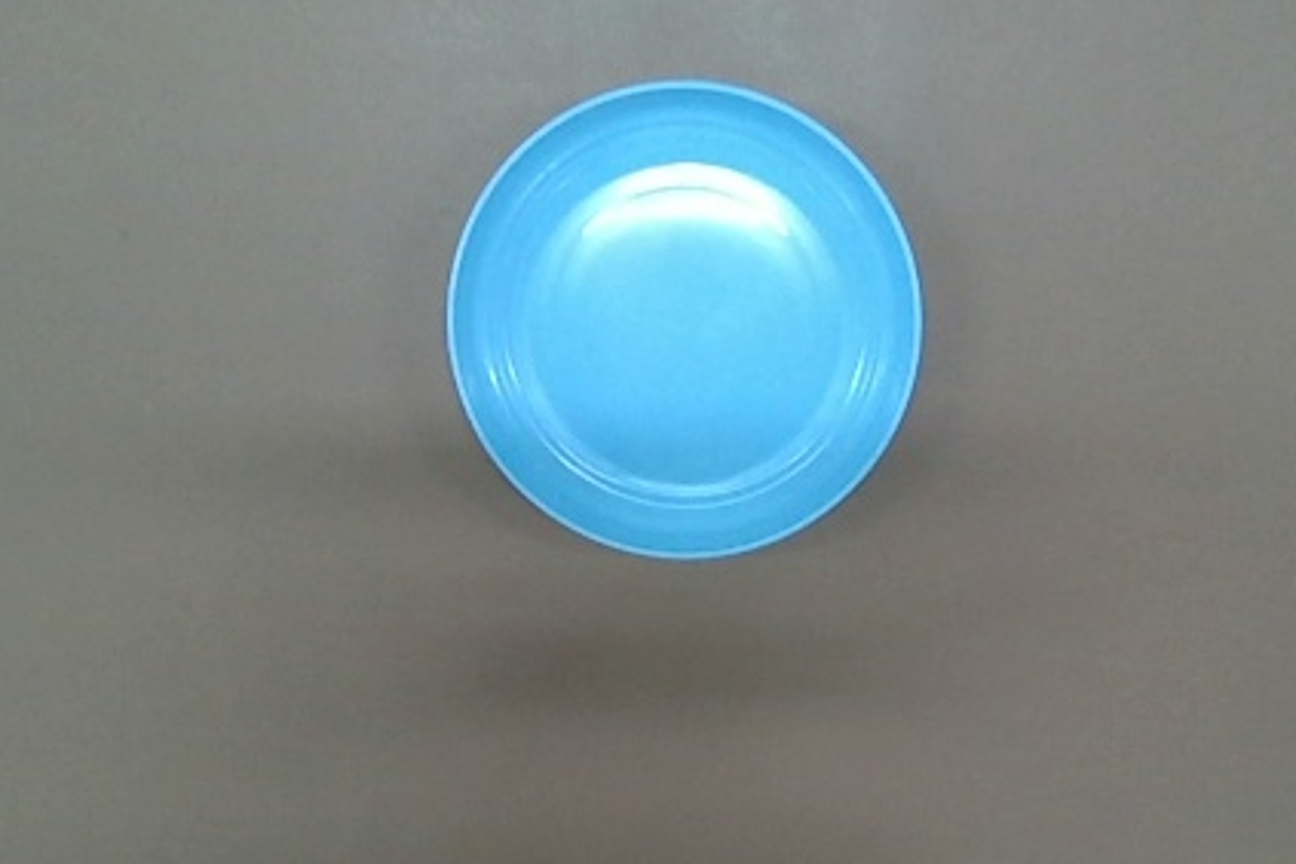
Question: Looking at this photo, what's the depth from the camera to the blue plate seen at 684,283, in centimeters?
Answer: about 50.6 cm

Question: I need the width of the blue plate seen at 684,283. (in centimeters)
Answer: about 19.6 cm

